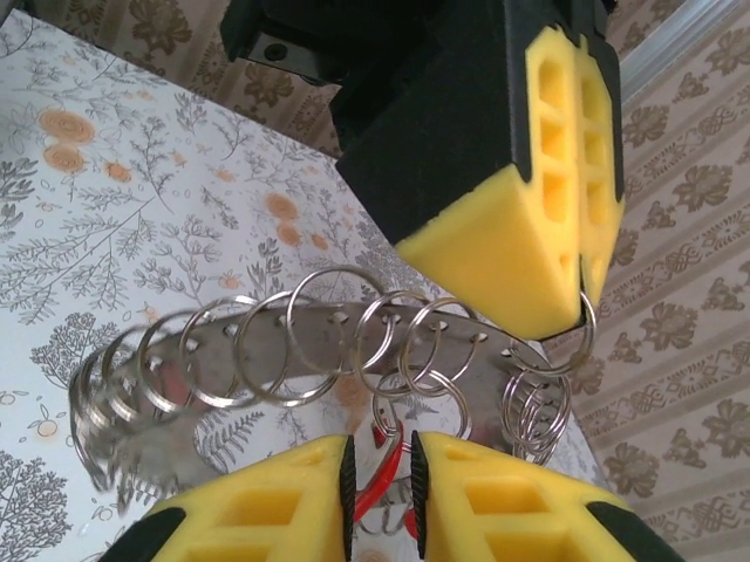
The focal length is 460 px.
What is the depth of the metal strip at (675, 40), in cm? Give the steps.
Actual span ≈ 5.3 cm
Opposite edges: (662, 25), (684, 52)
Span in the image = √((684 − 662)² + (52 − 25)²) = 35 px
Depth = focal length × actual span / span in the image = 460 × 5.3 / 35 = 69.7 cm
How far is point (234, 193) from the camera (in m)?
0.466
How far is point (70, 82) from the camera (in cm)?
41.7
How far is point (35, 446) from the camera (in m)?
0.243
